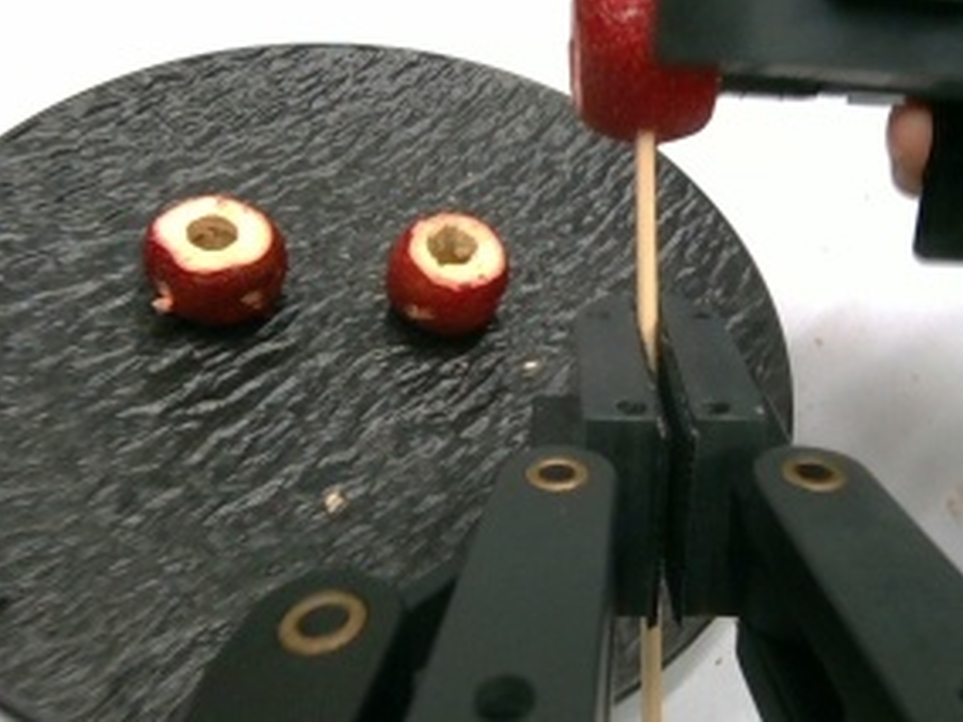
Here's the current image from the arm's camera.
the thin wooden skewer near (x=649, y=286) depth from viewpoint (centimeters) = 9.8
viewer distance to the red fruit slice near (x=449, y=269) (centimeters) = 17.9
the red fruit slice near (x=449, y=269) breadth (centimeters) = 2.9
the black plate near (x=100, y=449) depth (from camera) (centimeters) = 14.8
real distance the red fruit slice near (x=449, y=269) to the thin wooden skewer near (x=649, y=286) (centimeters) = 9.0
